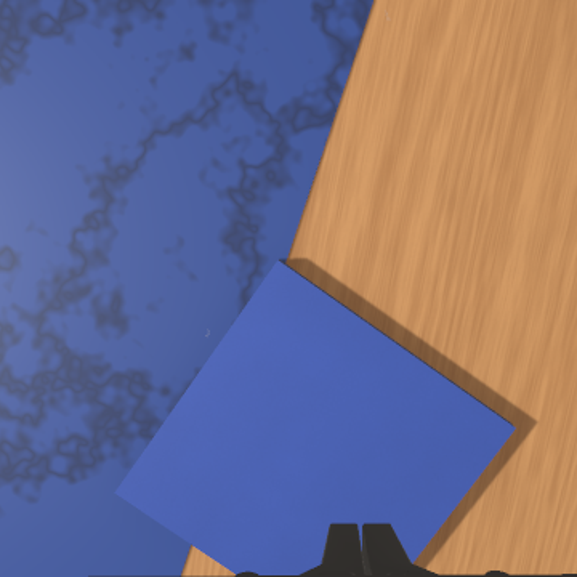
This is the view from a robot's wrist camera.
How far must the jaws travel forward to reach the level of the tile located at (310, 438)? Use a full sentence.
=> Projected onto the approach axis, the distance from the fingertips to the tile located at (310, 438) comes to 6.0 centimetres.
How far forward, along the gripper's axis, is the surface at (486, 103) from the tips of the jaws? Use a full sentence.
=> The along-axis distance from the fingertips to the surface at (486, 103) works out to 6.3 centimetres.
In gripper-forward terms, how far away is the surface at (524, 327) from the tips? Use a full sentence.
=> Looking down the gripper's axis, the fingertips are behind the surface at (524, 327) by 6.3 centimetres.
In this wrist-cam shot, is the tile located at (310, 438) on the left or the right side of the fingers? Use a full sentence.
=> With respect to the fingers, the tile located at (310, 438) is located on the left.
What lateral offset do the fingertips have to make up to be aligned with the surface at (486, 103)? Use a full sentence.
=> Taken left-right from the claw, the surface at (486, 103) is located 4.2 centimetres to the right.
